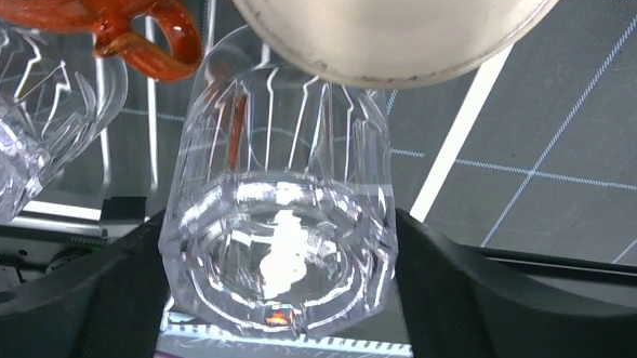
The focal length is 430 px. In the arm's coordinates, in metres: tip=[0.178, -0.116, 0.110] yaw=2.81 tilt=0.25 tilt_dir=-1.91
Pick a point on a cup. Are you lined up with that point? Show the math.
Cup: pixel (277, 242)
Going straight down, the gripper lands at: (282, 220)
Error right in the picture ≈ -0.001 m
Error up in the picture ≈ 0.020 m, ignoring height (the point only appears below the landing spot because of the viewpoint)
Picture right, in the arm's axes = (cos(yaw), sin(yaw)) = (cos(2.81), sin(2.81)) = (-0.946, 0.326)
Picture up, in the arm's axes = (-sin(yaw), cos(yaw)) = (-0.326, -0.946)
Move = error right × picture right + error up × picture up = -0.001 × (-0.946, 0.326) + 0.020 × (-0.326, -0.946) = (-0.006, -0.019) m
New position = tip + move = (0.178, -0.116) + (-0.006, -0.019) = (0.172, -0.135) m
Distance to move = √((-0.006)² + (-0.019)²) = 0.01992 m
Lined up (within 0.02 m)? 0.01992 < 0.02, so yes
